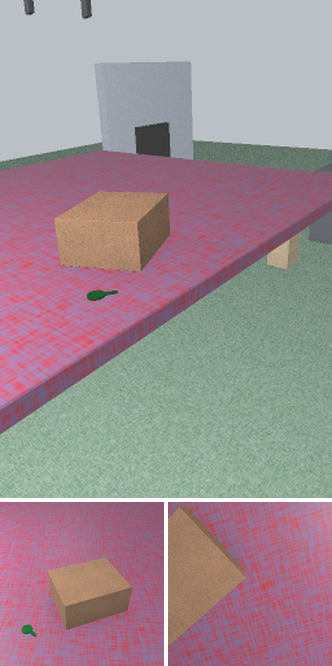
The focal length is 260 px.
which is nearer, the box seen at x=175, y=576 or the spot at x=286, y=593
the box seen at x=175, y=576
which is nearer, the spot at x=169, y=643 or the spot at x=250, y=657
the spot at x=169, y=643
How far away from the viewer does the spot at x=301, y=557 sit? No need to be exact.
483 millimetres
